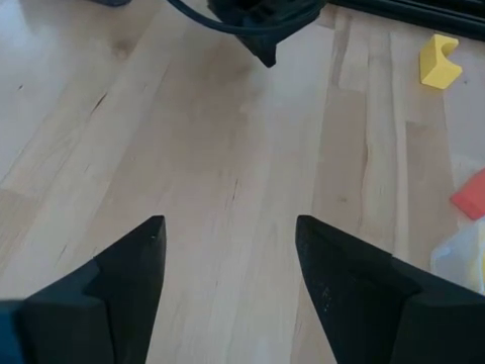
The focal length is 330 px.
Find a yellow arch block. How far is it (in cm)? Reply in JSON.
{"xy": [441, 71], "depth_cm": 39.6}
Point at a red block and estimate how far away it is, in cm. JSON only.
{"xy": [483, 192], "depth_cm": 32.6}
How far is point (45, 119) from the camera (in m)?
0.34
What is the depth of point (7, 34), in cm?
39.0
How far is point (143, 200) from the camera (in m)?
0.30
